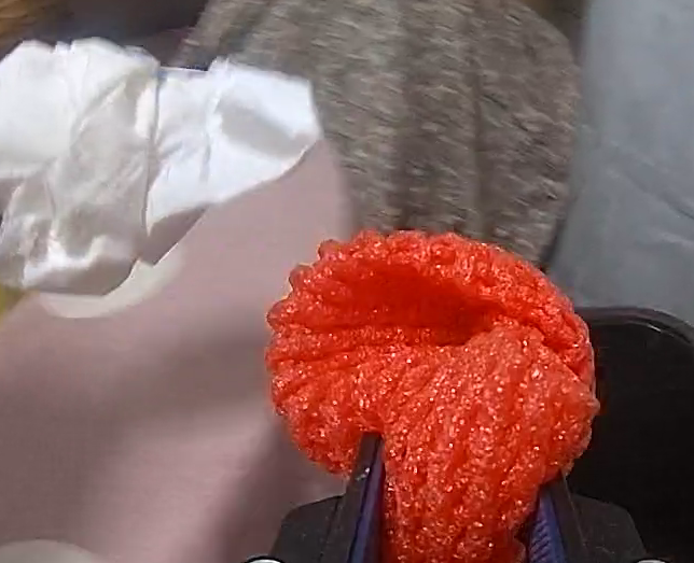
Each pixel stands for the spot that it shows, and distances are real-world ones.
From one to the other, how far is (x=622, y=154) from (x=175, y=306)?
1.601 ft

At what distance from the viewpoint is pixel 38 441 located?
21.7cm

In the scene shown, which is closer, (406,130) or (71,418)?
(71,418)

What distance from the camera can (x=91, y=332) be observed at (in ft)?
0.881

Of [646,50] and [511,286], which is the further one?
[646,50]

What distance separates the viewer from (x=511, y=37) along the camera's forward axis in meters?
0.885

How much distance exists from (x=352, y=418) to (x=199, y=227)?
0.764ft

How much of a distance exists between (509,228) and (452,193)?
121mm

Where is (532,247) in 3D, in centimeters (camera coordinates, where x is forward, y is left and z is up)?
(102.9, -29.5, 5.6)

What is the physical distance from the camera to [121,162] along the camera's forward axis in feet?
0.476

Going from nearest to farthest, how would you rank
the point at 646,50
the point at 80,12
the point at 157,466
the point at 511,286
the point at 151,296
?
the point at 511,286 → the point at 157,466 → the point at 151,296 → the point at 646,50 → the point at 80,12

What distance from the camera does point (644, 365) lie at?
48.0 centimetres

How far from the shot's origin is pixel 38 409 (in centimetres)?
23.2

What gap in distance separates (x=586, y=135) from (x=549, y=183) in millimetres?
310

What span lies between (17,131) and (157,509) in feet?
0.377

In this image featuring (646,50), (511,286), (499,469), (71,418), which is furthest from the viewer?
(646,50)

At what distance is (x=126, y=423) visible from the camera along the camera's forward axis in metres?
0.221

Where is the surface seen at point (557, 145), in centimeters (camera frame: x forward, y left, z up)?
(94.4, -31.1, 20.5)

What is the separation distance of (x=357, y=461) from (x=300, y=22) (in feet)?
2.629

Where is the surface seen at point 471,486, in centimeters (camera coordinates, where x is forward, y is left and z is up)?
(9.7, -1.8, -3.1)

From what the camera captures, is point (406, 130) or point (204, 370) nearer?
point (204, 370)

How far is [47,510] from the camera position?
0.190 metres

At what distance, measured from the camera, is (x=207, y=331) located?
26.0 cm
